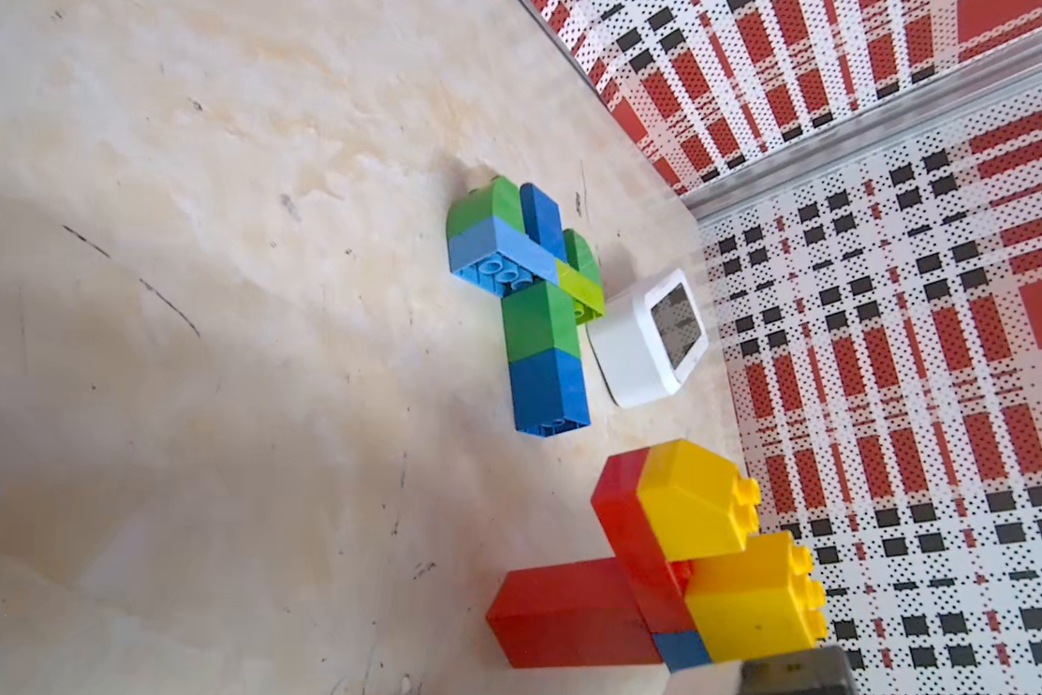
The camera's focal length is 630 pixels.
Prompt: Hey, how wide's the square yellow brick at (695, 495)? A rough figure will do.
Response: About 5 cm

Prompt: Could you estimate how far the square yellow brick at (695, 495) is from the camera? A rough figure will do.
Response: About 23 cm

